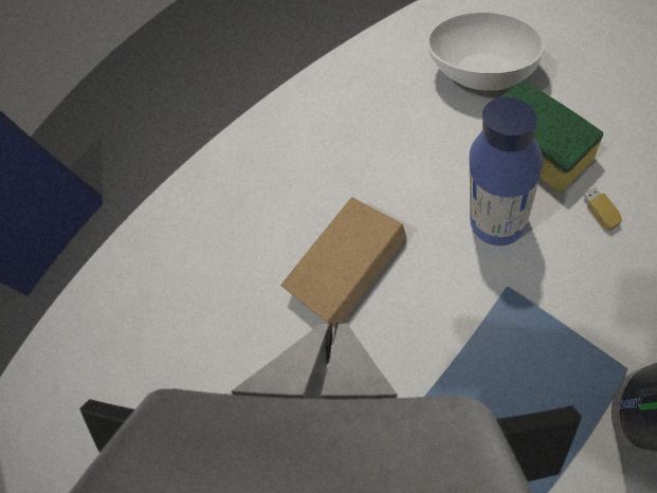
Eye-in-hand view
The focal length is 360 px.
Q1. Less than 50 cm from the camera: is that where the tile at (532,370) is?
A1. yes

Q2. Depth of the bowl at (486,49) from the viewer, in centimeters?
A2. 33.7

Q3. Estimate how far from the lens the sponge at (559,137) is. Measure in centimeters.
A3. 23.4

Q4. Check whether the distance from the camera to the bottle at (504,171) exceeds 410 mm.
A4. no

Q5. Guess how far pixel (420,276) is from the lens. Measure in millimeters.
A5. 263

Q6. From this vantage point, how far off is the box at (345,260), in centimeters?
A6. 26.5

